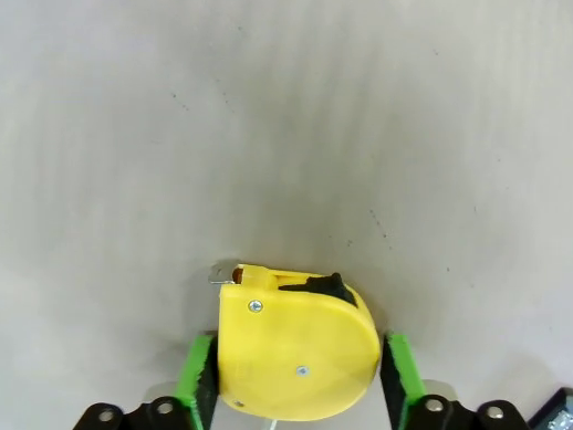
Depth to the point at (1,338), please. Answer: Looking through the camera, the point at (1,338) is about 15 cm away.
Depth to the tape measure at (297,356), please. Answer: Looking through the camera, the tape measure at (297,356) is about 12 cm away.
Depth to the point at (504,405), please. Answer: Looking through the camera, the point at (504,405) is about 9 cm away.
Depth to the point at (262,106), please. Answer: Looking through the camera, the point at (262,106) is about 12 cm away.
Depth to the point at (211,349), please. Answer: Looking through the camera, the point at (211,349) is about 13 cm away.
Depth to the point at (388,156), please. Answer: Looking through the camera, the point at (388,156) is about 13 cm away.
